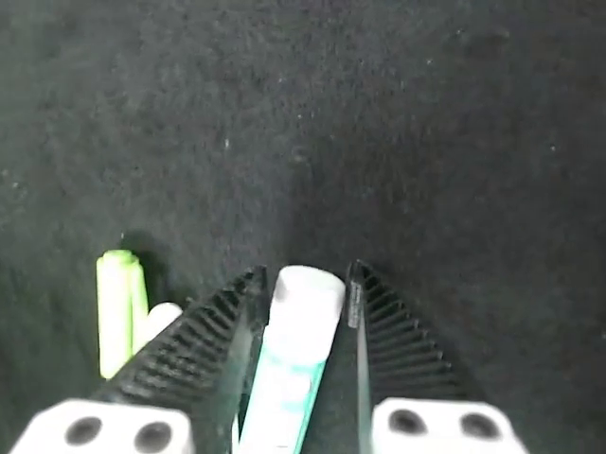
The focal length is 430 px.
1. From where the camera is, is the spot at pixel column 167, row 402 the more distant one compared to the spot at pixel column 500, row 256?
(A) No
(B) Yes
(A)
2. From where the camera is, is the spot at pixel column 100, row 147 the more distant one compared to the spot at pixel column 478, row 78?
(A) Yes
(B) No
(A)
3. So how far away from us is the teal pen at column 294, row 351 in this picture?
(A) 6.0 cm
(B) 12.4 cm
(B)
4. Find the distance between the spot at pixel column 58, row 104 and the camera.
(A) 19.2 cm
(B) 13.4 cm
(B)
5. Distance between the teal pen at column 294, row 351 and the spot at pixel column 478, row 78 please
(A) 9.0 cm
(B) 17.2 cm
(A)
